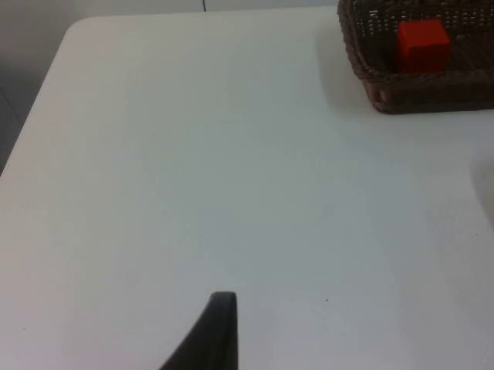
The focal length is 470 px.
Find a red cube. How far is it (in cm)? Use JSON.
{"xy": [424, 45], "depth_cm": 54.9}
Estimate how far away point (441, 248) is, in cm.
45.6
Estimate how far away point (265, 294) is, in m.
0.43
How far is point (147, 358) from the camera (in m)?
0.40
